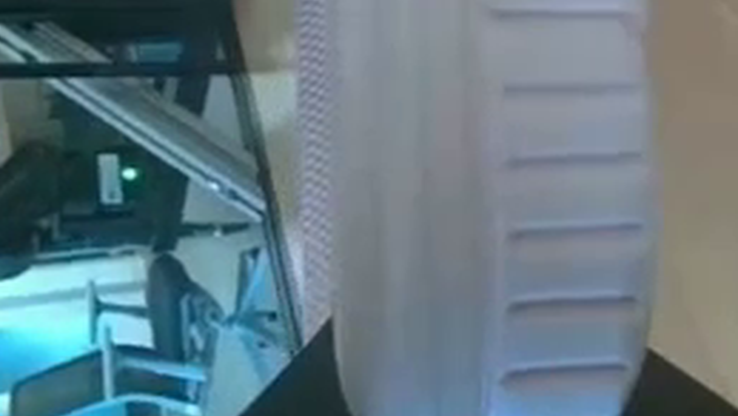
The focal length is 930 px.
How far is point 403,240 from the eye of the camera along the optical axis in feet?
0.227

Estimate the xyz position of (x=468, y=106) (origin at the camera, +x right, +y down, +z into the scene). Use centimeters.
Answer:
(0.7, -0.8, 6.7)

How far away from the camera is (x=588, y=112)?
68 mm

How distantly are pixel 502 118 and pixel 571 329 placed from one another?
0.71 inches

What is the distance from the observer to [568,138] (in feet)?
0.223

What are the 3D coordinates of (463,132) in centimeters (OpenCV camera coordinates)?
(0.7, -0.6, 6.8)

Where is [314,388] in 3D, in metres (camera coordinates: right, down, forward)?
(-0.004, 0.015, 0.075)

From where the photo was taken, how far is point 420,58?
67 mm

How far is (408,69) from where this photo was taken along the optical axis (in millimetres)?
67

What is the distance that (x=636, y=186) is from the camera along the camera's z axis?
2.73 inches

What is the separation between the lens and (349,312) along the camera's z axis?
71mm

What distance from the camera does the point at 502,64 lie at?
2.65 inches

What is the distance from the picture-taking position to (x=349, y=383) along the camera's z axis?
0.245 ft

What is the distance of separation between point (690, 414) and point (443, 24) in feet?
0.122
